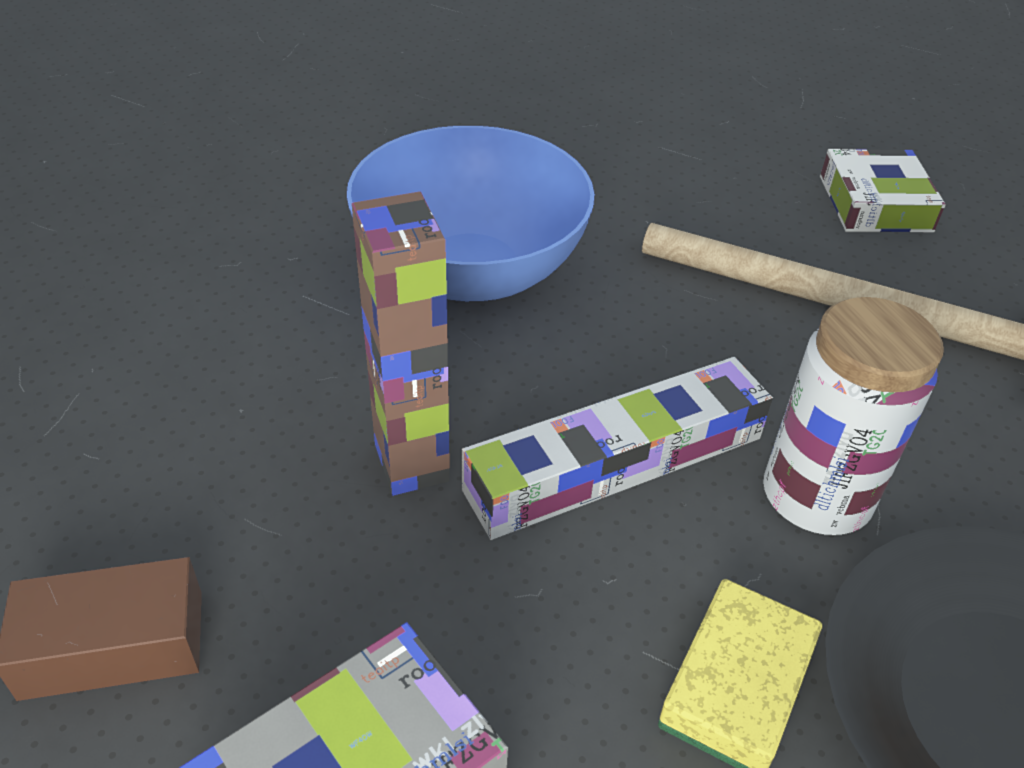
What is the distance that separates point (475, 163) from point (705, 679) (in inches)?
18.59

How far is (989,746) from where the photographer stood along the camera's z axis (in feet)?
1.638

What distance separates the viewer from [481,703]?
51.1cm

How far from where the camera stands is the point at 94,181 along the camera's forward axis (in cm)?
84.3

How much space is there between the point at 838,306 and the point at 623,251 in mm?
283

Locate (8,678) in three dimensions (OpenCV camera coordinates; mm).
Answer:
(-253, 148, 487)

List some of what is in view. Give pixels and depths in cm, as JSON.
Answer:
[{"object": "bowl", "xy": [486, 202], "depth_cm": 80.9}, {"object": "box", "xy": [405, 336], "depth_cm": 51.9}]

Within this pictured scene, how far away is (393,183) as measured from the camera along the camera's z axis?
78.1cm

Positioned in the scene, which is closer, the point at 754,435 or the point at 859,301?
the point at 859,301

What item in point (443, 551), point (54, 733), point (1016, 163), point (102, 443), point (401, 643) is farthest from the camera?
point (1016, 163)

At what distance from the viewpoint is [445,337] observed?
0.530 m

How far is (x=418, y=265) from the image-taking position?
19.27 inches

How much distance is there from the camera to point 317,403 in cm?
66.2

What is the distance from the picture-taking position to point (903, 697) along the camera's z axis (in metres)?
0.517

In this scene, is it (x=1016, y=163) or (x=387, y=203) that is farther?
(x=1016, y=163)

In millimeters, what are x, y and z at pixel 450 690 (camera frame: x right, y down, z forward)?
(-26, 129, 409)

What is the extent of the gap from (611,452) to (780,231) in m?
0.339

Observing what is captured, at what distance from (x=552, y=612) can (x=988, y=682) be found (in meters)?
0.239
